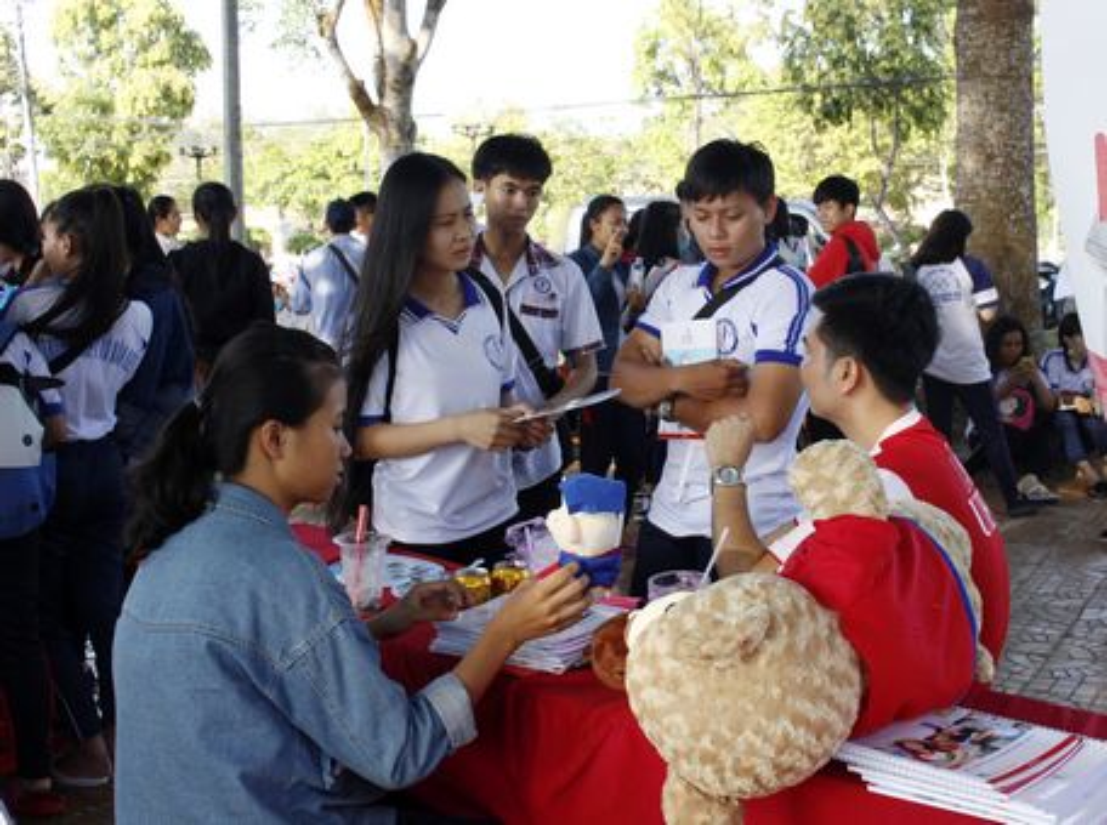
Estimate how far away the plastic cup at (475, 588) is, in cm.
233.8
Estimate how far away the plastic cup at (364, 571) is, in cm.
234.0
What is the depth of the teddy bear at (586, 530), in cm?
212.9
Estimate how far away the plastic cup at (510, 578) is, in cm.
238.7
